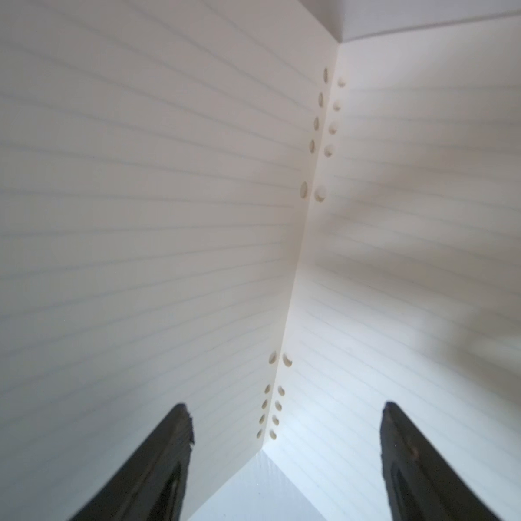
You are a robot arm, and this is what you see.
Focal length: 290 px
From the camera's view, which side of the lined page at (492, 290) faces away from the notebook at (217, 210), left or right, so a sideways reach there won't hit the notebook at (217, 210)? Right
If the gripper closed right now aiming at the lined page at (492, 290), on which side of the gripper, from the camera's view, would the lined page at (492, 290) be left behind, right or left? Right
